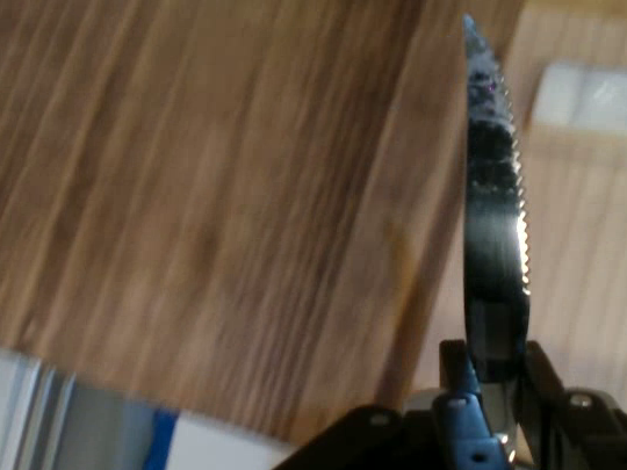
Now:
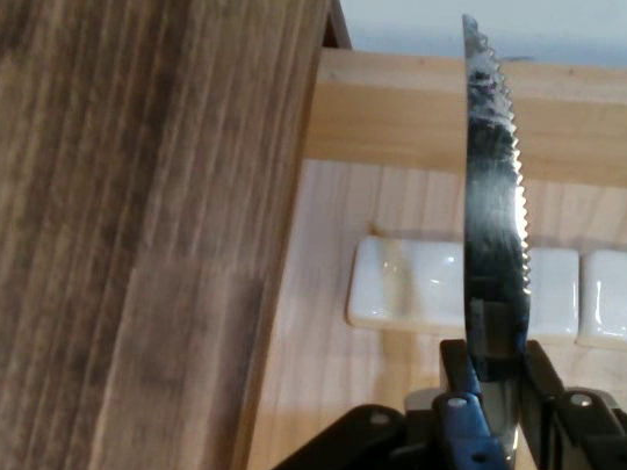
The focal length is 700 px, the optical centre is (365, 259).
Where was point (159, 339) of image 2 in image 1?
[425, 86]
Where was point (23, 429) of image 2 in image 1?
[332, 135]
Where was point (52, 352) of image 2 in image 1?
[353, 89]
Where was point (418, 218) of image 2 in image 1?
[587, 60]
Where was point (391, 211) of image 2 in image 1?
[567, 53]
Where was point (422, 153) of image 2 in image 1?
[600, 5]
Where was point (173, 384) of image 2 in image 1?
[432, 114]
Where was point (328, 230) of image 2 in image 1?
[514, 64]
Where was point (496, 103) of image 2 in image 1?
moved
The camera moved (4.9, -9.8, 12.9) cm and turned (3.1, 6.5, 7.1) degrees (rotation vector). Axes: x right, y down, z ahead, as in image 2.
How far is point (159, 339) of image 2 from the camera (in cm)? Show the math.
Match in image 1: (425, 86)
Lens distortion: small
Without the rotation = (425, 86) rotated by (-3.1, -6.5, -7.1) degrees = (326, 125)
Shift in y = 125 − 339 = -214 px
Pixels from centre = 125 − 259 = -134 px
Depth = (focal length × move down − pixels from centre × move ahead) ÷ shift = (700 × (-9.8) − (-134) × 12.9) ÷ (-214) = (-6860 − (-1728.6)) ÷ (-214) = -5131.4 ÷ (-214) = 24.0 cm
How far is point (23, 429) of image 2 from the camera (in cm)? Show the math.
Match in image 1: (332, 135)
Lens distortion: small
Without the rotation = (332, 135) rotated by (-3.1, -6.5, -7.1) degrees = (240, 182)
Shift in y = 182 − 429 = -247 px
Pixels from centre = 182 − 259 = -77 px
Depth = (focal length × move down − pixels from centre × move ahead) ÷ shift = (700 × (-9.8) − (-77) × 12.9) ÷ (-247) = (-6860 − (-993.3)) ÷ (-247) = -5866.7 ÷ (-247) = 23.8 cm
